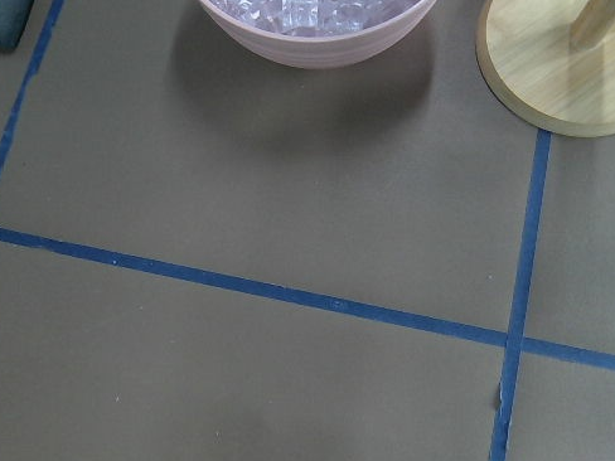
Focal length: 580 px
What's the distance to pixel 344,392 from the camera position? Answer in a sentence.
The estimated depth of pixel 344,392 from the camera is 38.9 cm.
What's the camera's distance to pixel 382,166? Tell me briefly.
The camera's distance to pixel 382,166 comes out to 43.1 cm.
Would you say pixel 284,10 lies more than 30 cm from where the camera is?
yep
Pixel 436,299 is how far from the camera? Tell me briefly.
Looking through the camera, pixel 436,299 is about 40.3 cm away.
